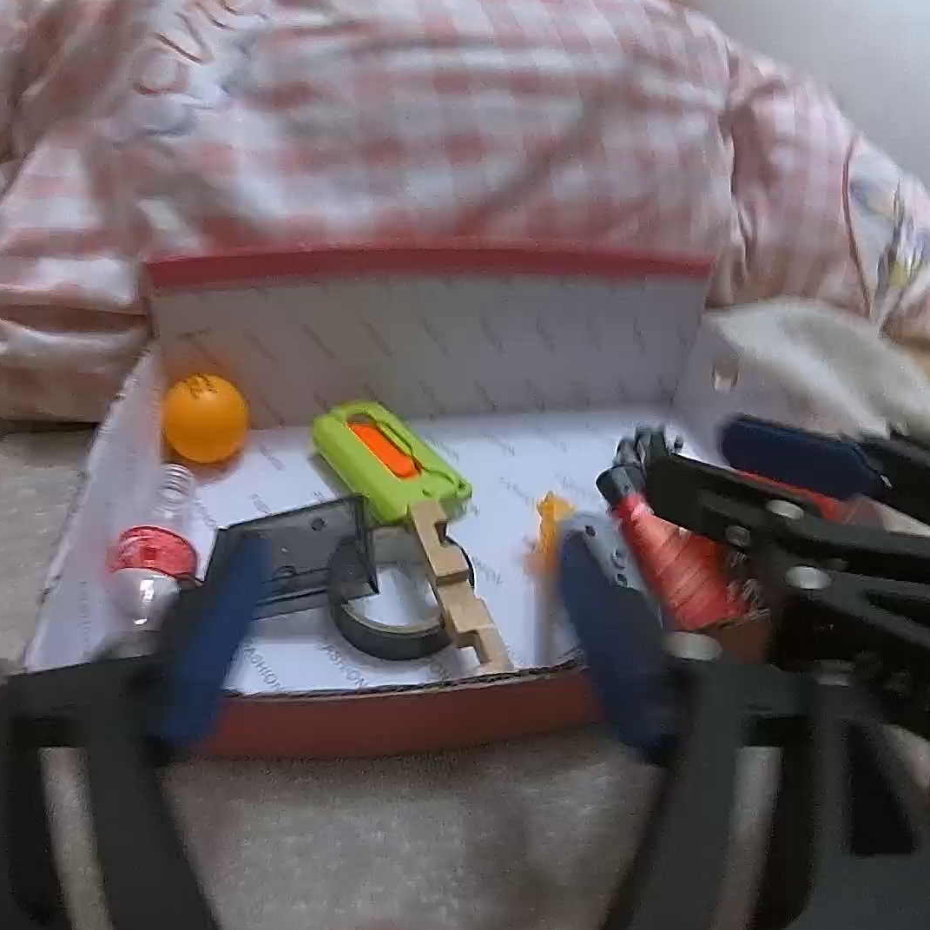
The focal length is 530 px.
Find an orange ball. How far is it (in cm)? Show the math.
Pixel: (206, 410)
Opposite edges: (204, 374), (204, 463)
Size in the image = 463 − 374 = 89 px
Real size ≈ 3.8 cm
Depth = focal length × real size ÷ size in the image = 530 × 3.8 ÷ 89 = 22.6 cm
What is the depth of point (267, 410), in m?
0.249
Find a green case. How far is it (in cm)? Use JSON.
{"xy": [346, 453], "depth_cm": 21.7}
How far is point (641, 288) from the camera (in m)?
0.242
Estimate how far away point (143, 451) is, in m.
0.191
